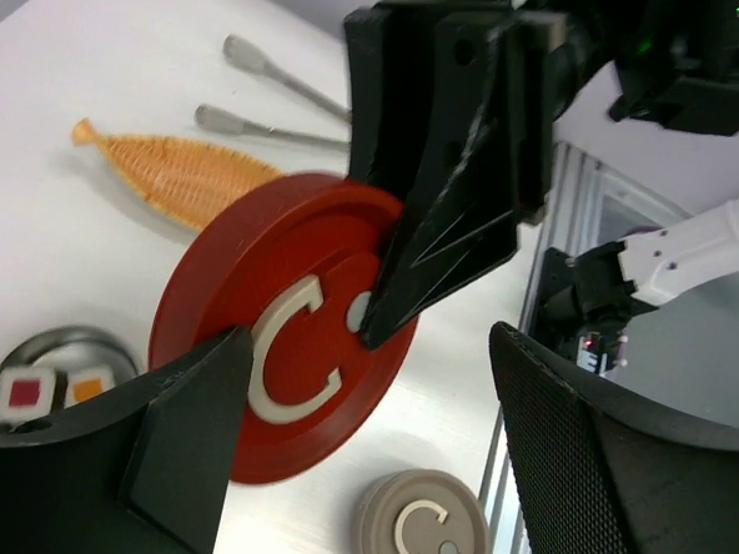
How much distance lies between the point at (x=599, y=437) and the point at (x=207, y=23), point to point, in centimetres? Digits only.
70.6
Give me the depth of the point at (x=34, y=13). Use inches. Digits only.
21.7
